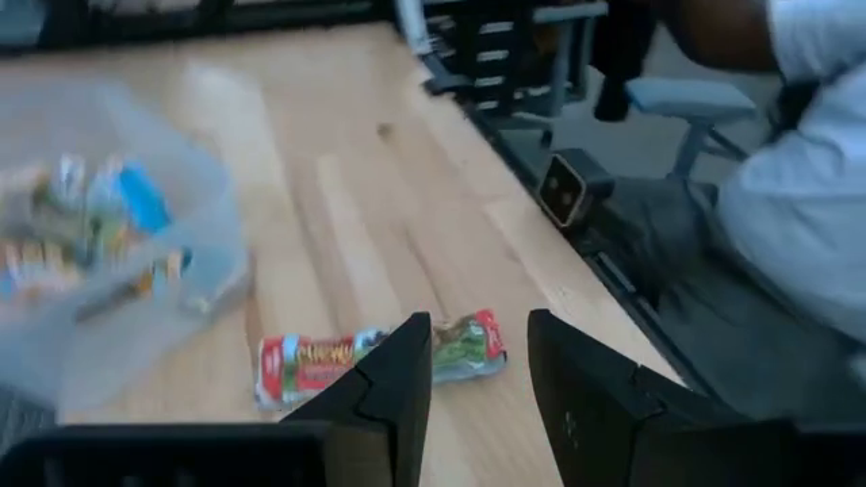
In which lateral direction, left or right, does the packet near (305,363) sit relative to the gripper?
left
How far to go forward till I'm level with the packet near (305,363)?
10.4 cm
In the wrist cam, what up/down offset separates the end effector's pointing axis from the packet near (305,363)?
down 8.4 cm
